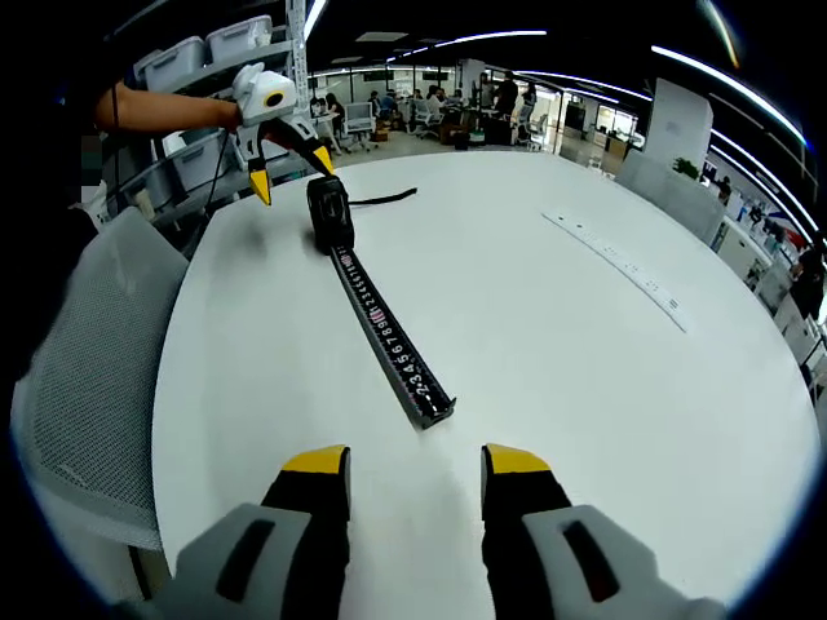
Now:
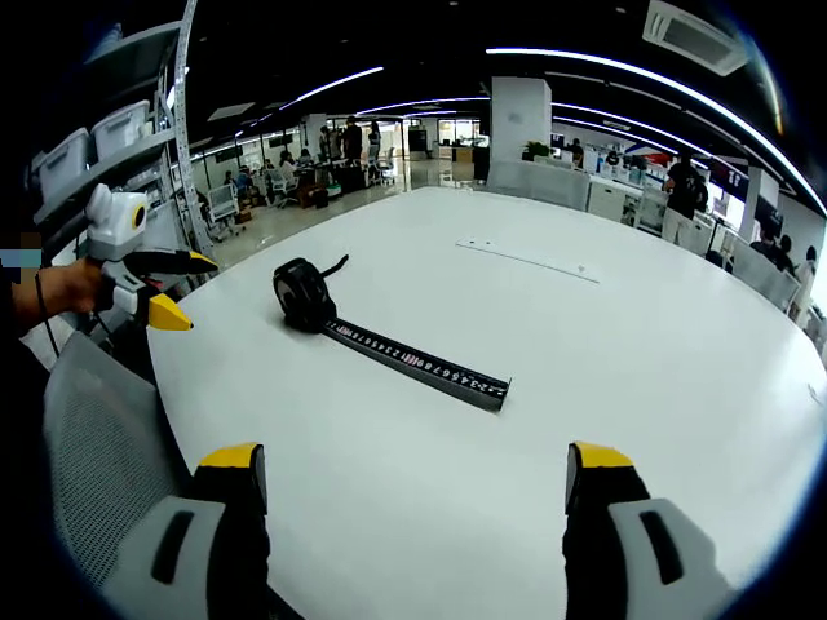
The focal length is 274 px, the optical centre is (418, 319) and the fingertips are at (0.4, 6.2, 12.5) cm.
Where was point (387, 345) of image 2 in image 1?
[368, 290]
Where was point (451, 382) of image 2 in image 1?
[393, 364]
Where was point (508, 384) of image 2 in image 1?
[451, 404]
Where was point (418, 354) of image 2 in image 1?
[386, 313]
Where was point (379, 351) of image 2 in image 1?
[356, 294]
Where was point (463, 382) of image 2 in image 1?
[404, 371]
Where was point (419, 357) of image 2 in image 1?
[386, 316]
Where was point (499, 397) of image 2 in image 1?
[432, 417]
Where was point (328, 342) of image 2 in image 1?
[330, 267]
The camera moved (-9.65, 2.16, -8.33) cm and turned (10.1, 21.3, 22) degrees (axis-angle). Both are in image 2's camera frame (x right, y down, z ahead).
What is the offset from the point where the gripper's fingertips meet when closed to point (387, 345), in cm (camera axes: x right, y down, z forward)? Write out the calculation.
Same point in image 1: (368, 290)
Lens distortion: small
With the camera's turn undone = (368, 290) rotated by (-10.1, -21.3, -22) degrees = (252, 383)
Shift in x = 252 - 387 = -135 px
Pixels from centre = 252 - 418 = -166 px
Depth = (focal length · move right - pixels from centre · move ahead) / shift = (274 · (-9.65) - (-166) · (-8.33)) / (-135) = (-2644.1 - 1382.78) / (-135) = -4026.88 / (-135) = 29.8 cm
Right of the camera = (x - centre x) · depth / focal length = (387 - 418) · 29.8 / 274 = -3.4 cm
Down from the camera = (y - centre y) · depth / focal length = (345 - 319) · 29.8 / 274 = 2.8 cm
Offset = (right, down, depth) - fingertips = (-3.4, 2.8, 29.8) - (0.4, 6.2, 12.5) = (-3.8, -3.4, 17.3) cm
Between the fingers? no
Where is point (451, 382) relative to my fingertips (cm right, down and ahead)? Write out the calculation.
Same point in image 1: (393, 364)
Lens distortion: small
With the camera's turn undone = (393, 364) rotated by (-10.1, -21.3, -22) degrees = (313, 451)
Shift in x = 313 - 451 = -138 px
Pixels from centre = 313 - 418 = -105 px
Depth = (focal length · move right - pixels from centre · move ahead) / shift = (274 · (-9.65) - (-105) · (-8.33)) / (-138) = (-2644.1 - 874.65) / (-138) = -3518.75 / (-138) = 25.5 cm
Right of the camera ≈ 3.2 cm
Down from the camera ≈ 6.1 cm
Offset = (right, down, depth) - fingertips = (3.2, 6.1, 25.5) - (0.4, 6.2, 12.5) = (2.8, -0.1, 13.0) cm
Between the fingers? no
